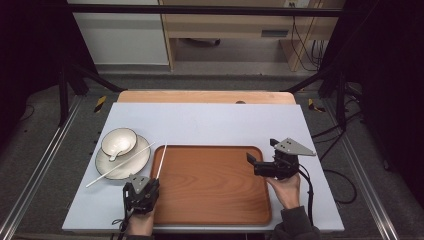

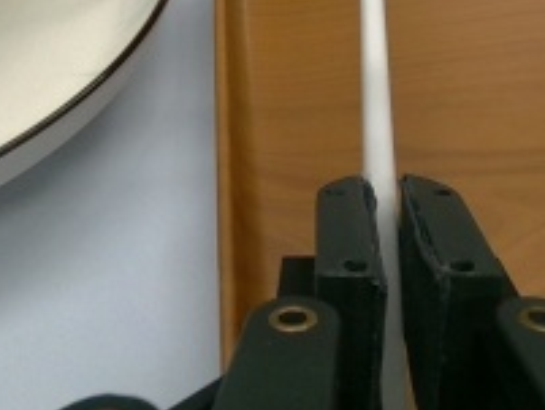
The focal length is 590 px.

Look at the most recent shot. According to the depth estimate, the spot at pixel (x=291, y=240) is 13.8 centimetres from the camera.
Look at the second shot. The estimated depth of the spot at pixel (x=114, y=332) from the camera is 13.0 centimetres.
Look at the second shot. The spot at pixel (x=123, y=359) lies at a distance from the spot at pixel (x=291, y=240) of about 4.5 centimetres.
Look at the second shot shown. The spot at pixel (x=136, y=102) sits 16.7 centimetres from the camera.
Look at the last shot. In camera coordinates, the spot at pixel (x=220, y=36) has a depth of 16.0 centimetres.
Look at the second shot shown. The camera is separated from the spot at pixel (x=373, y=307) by 7.6 centimetres.
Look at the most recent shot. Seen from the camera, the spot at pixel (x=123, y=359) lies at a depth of 12.7 centimetres.
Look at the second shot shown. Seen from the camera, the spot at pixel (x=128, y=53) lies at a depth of 13.3 centimetres.
